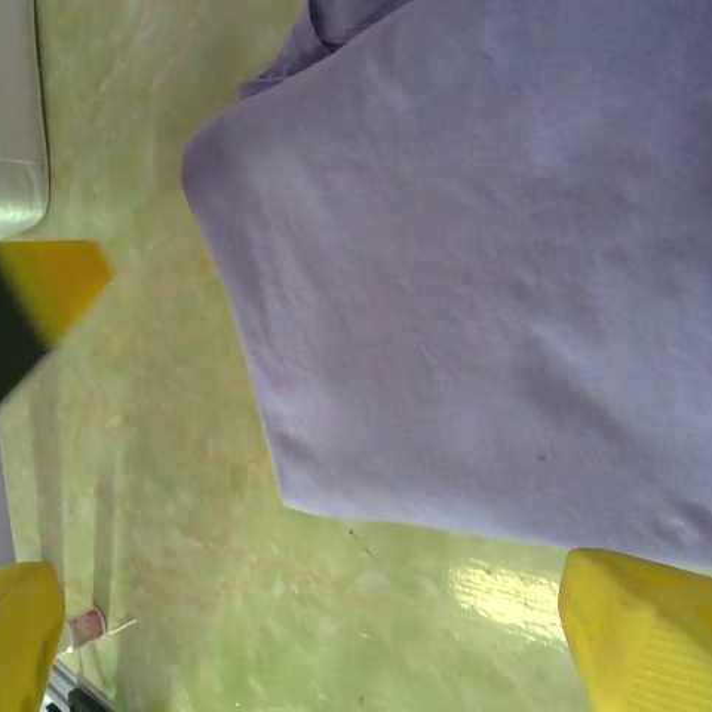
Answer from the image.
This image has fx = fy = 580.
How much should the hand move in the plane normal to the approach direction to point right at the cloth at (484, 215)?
Move 5.9 cm to the right and 3.5 cm up.
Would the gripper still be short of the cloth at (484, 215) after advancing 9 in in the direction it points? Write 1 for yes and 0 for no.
0
